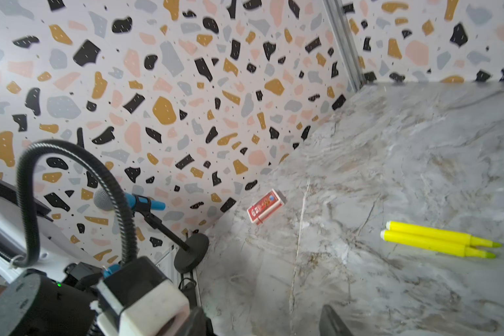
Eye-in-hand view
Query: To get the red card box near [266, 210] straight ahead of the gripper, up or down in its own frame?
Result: down
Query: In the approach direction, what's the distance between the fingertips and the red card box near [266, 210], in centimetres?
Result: 39.6 centimetres
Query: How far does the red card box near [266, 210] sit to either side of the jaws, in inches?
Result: right 0.6 inches
